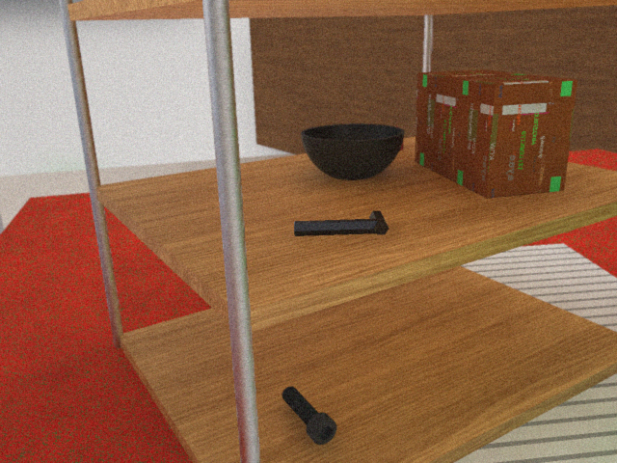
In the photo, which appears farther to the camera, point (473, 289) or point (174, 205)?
point (473, 289)

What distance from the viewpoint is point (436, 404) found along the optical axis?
16.22 inches

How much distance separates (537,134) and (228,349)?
0.298 m

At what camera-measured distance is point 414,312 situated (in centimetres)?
54.7

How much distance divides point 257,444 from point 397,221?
0.537 ft

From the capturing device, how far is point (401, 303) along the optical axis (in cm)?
56.5

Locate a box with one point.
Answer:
(496,129)

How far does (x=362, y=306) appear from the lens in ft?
1.844

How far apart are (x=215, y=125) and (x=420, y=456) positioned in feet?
0.835

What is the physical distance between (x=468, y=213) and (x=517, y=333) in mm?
181

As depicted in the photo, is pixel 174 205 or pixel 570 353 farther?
pixel 570 353

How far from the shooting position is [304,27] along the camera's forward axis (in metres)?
4.479

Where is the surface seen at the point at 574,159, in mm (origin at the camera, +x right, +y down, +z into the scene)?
(552, -149, 1190)

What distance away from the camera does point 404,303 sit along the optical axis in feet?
1.854

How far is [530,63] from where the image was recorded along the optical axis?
2.967 metres

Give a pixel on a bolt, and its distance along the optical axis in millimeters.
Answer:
[314, 421], 372 millimeters

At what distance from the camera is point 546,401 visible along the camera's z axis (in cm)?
41.4

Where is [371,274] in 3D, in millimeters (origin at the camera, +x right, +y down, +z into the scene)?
(32, 22, 289)

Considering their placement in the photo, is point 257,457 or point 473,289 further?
point 473,289
